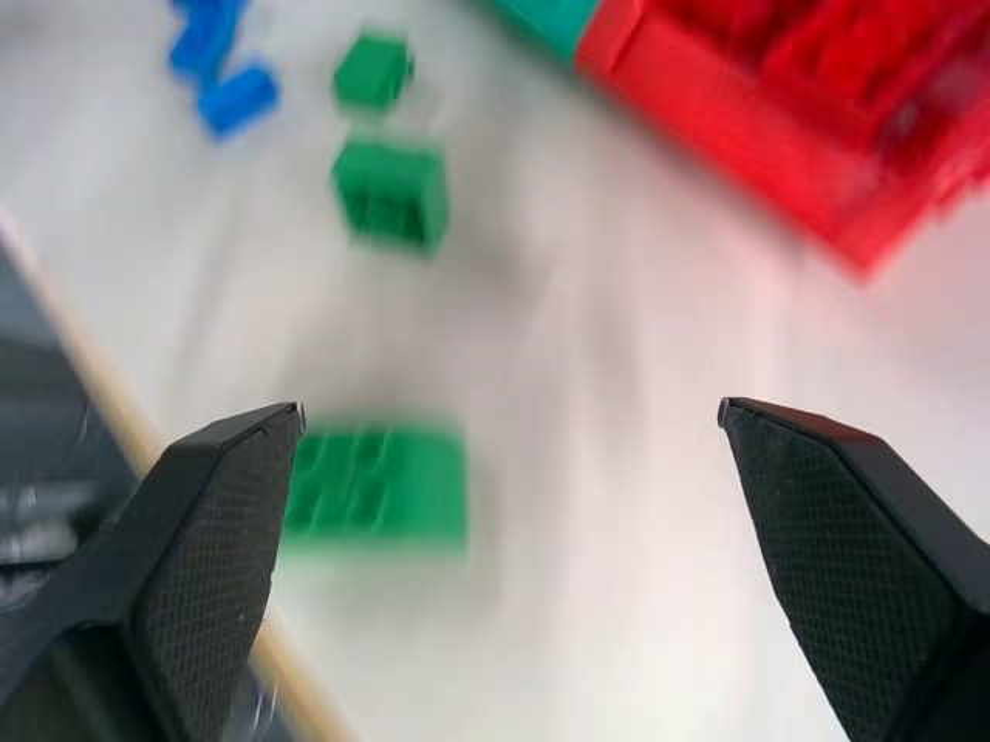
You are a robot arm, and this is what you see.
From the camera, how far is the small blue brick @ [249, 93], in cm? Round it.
roughly 24 centimetres
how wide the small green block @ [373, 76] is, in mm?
roughly 25 millimetres
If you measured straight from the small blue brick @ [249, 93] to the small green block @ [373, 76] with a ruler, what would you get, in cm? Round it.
roughly 5 centimetres
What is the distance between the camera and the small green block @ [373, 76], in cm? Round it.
roughly 24 centimetres
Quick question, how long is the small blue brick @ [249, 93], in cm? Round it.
roughly 3 centimetres
